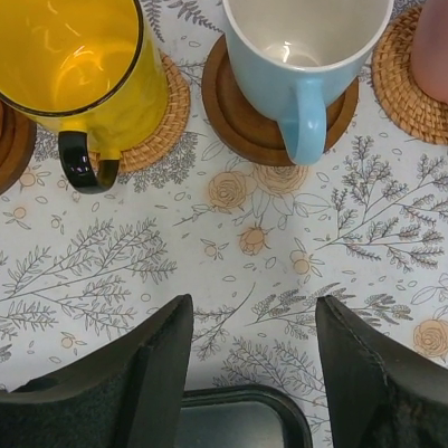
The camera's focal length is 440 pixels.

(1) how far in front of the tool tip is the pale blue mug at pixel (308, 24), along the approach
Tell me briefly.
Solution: Still 20.6 centimeters.
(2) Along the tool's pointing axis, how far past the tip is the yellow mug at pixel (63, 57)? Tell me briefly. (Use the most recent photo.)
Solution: Roughly 20.2 centimeters.
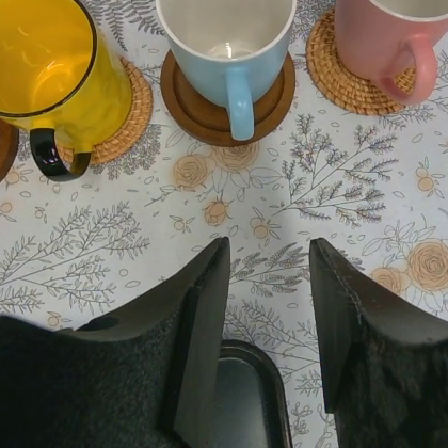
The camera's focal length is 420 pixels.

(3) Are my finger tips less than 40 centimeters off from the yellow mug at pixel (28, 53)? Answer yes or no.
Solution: yes
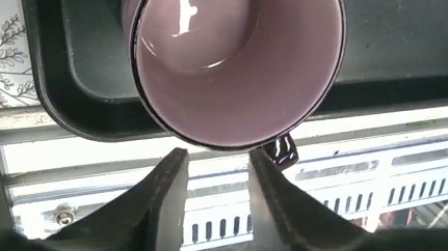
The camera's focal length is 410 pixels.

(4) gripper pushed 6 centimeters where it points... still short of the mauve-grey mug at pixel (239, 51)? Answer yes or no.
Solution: yes
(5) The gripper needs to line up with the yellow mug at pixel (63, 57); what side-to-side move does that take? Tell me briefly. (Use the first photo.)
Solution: Should be 12.8 centimeters to the left.
